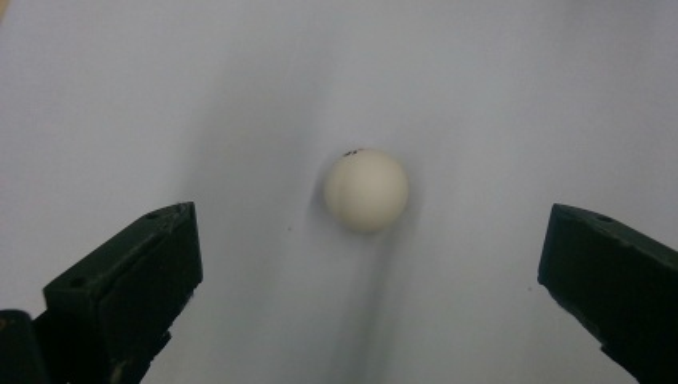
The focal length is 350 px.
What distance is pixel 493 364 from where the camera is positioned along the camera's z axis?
17.1 cm

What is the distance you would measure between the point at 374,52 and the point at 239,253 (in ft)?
0.465

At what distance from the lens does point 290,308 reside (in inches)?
7.43

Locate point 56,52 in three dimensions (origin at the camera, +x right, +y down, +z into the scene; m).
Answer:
(-0.196, -0.097, 0.239)

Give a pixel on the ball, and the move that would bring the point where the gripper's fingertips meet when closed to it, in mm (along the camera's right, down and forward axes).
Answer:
(366, 189), offset (3, -9, 41)

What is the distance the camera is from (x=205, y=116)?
0.704 ft

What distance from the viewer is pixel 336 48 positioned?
0.209 metres

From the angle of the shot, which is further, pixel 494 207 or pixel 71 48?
pixel 71 48

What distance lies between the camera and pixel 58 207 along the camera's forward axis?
219mm

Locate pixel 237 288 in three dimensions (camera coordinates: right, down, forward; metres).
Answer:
(-0.057, 0.054, 0.194)

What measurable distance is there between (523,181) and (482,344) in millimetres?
86

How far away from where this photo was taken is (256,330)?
0.621 ft

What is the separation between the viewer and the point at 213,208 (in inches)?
8.03

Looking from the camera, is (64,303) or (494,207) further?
(494,207)

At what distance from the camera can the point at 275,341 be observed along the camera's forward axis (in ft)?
0.613

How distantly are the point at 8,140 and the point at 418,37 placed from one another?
0.276 metres

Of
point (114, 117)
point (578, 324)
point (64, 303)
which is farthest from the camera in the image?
point (114, 117)

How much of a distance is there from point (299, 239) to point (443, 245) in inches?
3.06
